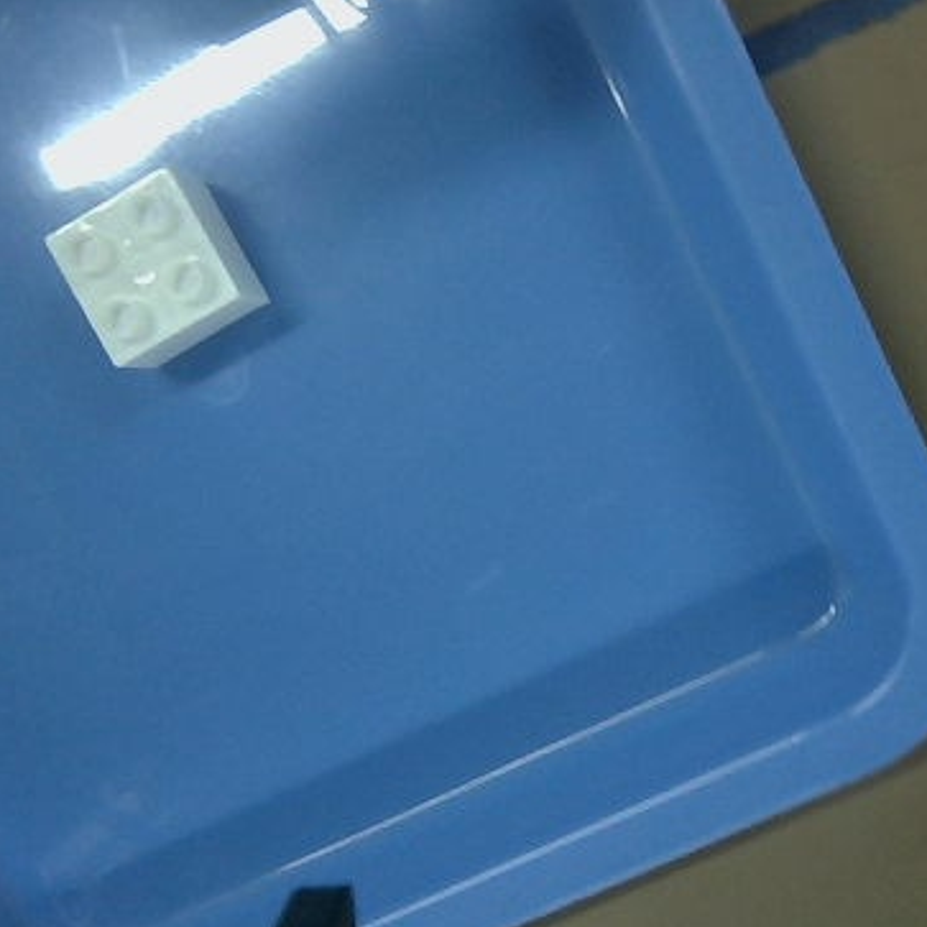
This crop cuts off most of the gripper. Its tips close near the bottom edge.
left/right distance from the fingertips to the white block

10.4 cm to the left to line up with the white block.

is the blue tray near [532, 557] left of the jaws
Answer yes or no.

yes

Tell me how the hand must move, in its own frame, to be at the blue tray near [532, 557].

Using the gripper's own axes, the move from the fingertips to the blue tray near [532, 557] is 2.6 cm to the left, 2.9 cm up and 11.4 cm forward.

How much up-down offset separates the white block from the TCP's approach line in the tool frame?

That's 9.4 cm up, gripper frame.

